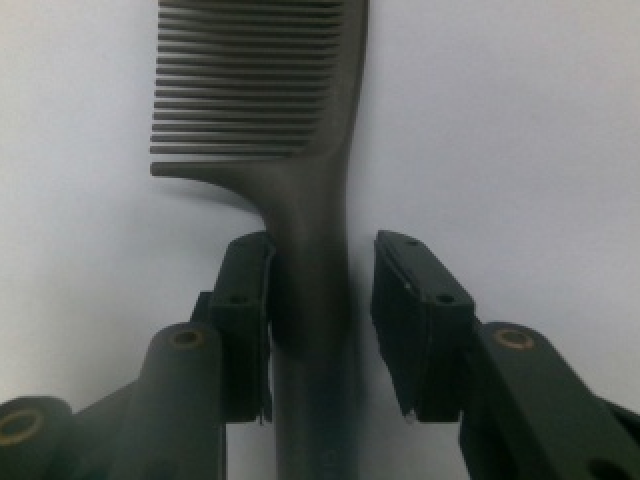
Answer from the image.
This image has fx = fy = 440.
Can you tell if the surface at (349, 275) is closer to the camera than the surface at (175, 451)? (yes/no) No
Can you tell if the surface at (93, 373) is closer to the camera than the dark comb seen at (301, 151)? (yes/no) No
Can you tell if the surface at (37, 53) is closer to the camera than the surface at (427, 407)? (yes/no) No
In this photo, does the surface at (119, 109) lie less than 8 in from the point the shot was taken from? (yes/no) Yes
Camera-to-surface at (217, 81) range? 3.6 in
If you stretched a string from the surface at (93, 373) straight to the dark comb seen at (301, 151), how long would it be? 3.2 in
